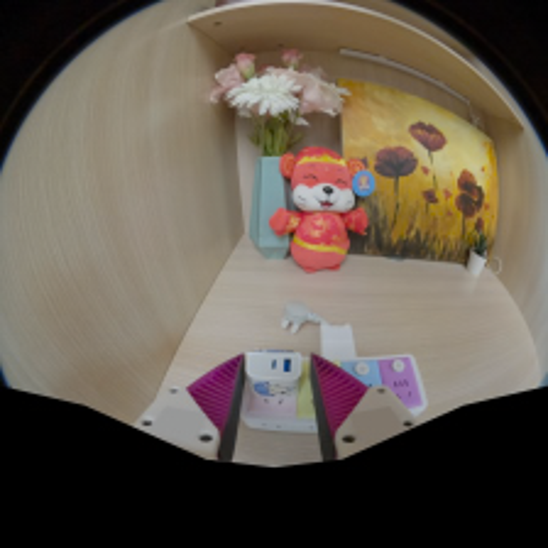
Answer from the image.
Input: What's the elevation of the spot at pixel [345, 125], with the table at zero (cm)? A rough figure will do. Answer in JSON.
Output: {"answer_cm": 27}
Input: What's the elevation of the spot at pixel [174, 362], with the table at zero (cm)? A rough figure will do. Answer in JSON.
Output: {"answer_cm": 0}
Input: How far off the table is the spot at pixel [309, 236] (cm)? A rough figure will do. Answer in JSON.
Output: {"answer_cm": 7}
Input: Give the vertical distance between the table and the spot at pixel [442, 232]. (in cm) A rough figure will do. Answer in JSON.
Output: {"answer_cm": 7}
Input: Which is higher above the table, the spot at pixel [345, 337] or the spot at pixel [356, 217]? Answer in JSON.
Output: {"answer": "spot at pixel [356, 217]"}
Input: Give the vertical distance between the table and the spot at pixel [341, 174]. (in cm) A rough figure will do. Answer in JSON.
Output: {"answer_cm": 18}
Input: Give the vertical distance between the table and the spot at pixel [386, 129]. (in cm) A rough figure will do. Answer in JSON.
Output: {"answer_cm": 28}
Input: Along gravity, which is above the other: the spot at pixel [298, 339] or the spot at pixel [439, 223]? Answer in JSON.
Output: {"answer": "spot at pixel [439, 223]"}
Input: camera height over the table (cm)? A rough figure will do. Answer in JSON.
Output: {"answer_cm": 23}
